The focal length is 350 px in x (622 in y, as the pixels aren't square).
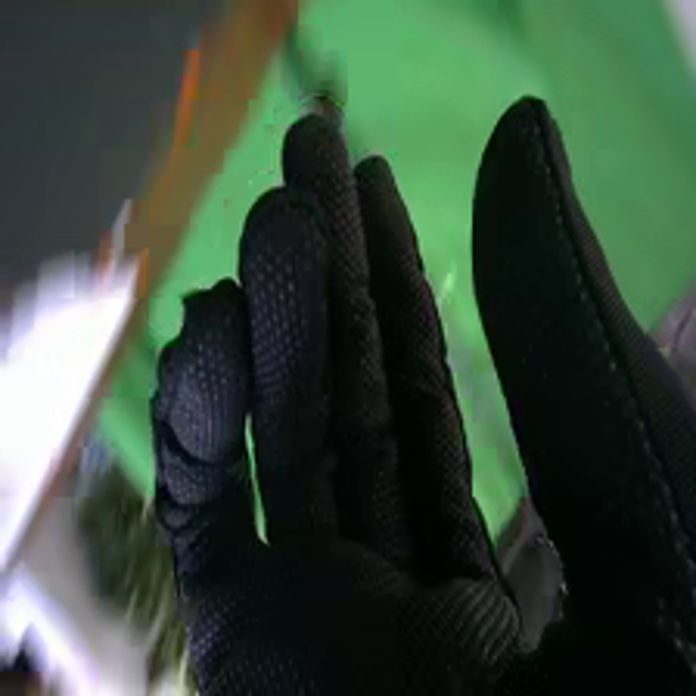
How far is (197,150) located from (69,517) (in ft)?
10.291

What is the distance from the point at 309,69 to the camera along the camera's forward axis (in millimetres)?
392

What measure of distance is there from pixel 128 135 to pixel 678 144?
1456 mm

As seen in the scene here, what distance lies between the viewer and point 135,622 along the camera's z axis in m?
2.686

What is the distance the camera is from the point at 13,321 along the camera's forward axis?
0.226m

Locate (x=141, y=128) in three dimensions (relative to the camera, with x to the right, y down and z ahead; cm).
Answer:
(-14.7, -8.5, 24.4)

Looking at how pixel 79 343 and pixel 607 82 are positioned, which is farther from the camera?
pixel 607 82

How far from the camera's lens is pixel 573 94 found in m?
1.066

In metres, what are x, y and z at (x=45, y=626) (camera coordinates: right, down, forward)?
(-2.054, 1.059, 2.339)

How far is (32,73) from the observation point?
16.3 cm

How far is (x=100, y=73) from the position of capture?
195 mm

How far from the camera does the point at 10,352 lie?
23.8cm

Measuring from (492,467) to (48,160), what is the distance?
1.327 m

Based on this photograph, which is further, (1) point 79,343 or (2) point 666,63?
(2) point 666,63

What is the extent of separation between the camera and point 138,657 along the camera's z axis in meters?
2.713

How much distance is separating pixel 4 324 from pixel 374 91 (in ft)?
3.481

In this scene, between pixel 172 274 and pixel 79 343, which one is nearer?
pixel 79 343

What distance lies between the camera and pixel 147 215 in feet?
1.004

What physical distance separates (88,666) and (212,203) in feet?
8.026

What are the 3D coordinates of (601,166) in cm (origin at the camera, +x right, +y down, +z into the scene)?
(78.3, -31.6, 109.0)

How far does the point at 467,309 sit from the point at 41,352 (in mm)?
1143
